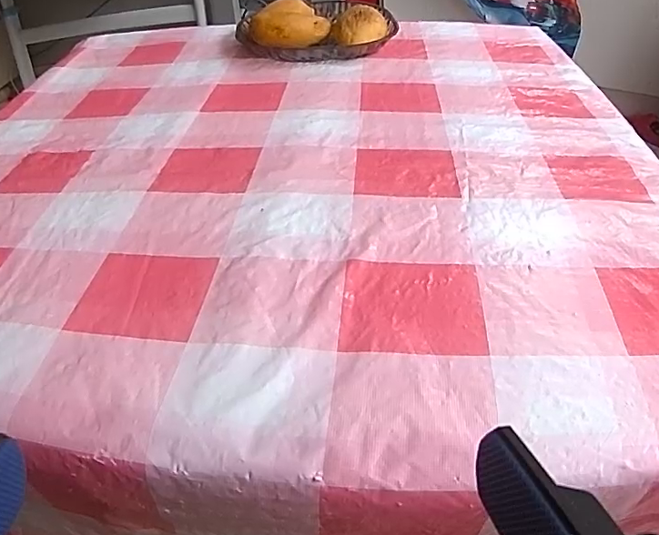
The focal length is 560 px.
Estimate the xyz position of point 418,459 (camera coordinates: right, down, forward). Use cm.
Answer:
(2.8, 5.8, 16.3)

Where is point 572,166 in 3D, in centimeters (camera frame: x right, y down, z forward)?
(14.3, -5.9, 30.1)

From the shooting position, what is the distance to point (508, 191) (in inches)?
11.04

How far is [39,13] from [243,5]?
707 mm

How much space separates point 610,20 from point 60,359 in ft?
4.64

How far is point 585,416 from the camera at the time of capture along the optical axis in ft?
0.56

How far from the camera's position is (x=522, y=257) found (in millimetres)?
238

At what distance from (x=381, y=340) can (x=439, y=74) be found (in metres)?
0.28

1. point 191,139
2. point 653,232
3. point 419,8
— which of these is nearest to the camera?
point 653,232

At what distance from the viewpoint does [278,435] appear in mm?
171

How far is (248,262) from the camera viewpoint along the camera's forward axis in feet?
0.79

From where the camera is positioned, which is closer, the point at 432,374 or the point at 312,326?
the point at 432,374

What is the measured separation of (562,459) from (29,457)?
0.591ft

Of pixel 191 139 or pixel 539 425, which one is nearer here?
pixel 539 425

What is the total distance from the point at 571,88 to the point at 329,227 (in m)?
0.26

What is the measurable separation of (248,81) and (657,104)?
1318 mm

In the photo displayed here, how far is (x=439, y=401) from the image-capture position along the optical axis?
18.0 centimetres

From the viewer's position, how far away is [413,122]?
1.147 ft

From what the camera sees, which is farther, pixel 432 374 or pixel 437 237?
pixel 437 237

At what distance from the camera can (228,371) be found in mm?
192

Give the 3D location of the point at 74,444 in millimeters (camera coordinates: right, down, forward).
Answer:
(-84, 60, 166)

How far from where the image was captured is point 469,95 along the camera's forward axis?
0.38 m

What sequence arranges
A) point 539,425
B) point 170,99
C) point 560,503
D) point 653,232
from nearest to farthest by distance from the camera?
point 560,503, point 539,425, point 653,232, point 170,99
